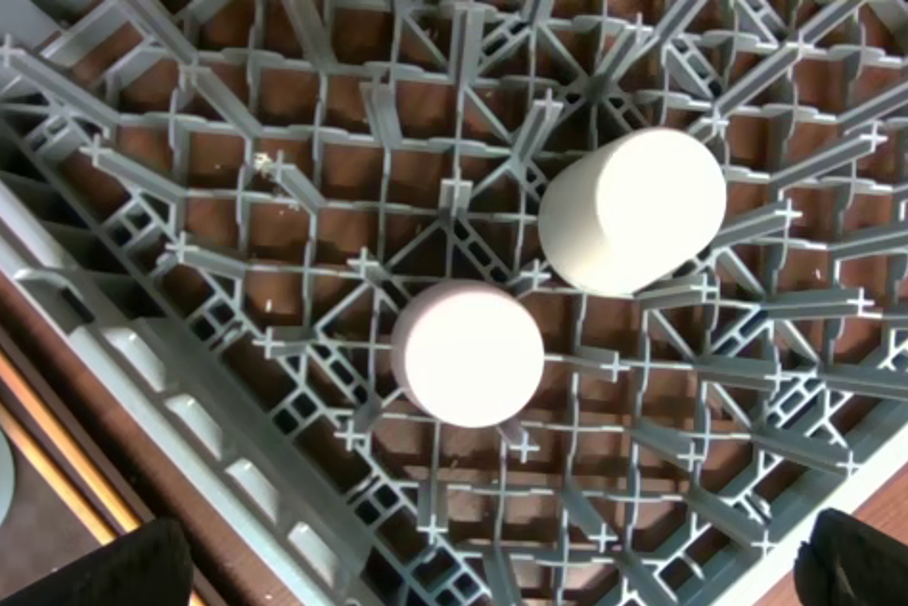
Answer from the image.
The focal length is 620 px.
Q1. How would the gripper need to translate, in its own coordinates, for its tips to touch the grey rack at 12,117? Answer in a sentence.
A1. My fingers reach the grey rack at 12,117 once I move 25.3cm to the left, 4.4cm up and 27.3cm forward.

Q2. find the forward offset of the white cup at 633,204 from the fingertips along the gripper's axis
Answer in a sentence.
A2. The approach-axis offset between the TCP and the white cup at 633,204 is 18.7cm.

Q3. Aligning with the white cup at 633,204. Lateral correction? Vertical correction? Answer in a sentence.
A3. The end effector points straight at the white cup at 633,204 after shifting 6.0cm to the right and 1.6cm up.

